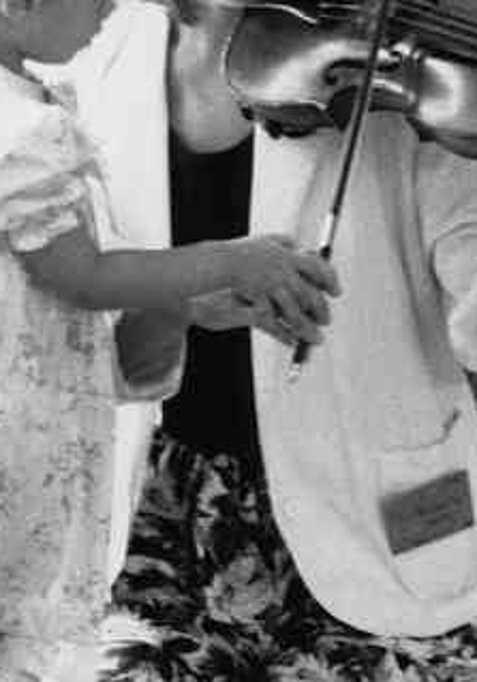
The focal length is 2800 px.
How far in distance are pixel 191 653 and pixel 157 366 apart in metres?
0.30

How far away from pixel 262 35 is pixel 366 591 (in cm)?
48

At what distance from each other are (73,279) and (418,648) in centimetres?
52

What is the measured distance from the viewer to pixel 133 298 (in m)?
2.10

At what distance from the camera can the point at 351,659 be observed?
2.38 meters

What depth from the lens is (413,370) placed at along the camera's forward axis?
94.6 inches

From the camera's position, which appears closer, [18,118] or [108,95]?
[18,118]

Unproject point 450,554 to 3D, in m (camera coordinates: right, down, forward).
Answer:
(0.18, 0.19, 2.43)

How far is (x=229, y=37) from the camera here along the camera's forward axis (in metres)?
2.36

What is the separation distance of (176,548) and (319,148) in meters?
0.38

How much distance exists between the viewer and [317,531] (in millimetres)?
2367

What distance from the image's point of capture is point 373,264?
2.37 meters

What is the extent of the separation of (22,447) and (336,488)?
33 cm

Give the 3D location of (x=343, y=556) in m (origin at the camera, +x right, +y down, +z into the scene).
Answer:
(0.09, 0.18, 2.37)

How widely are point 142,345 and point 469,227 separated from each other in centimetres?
31

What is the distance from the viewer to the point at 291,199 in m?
2.37

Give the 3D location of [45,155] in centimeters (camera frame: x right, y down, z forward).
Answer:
(-14, -14, 207)

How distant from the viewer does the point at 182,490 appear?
2464 millimetres

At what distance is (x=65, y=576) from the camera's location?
221cm
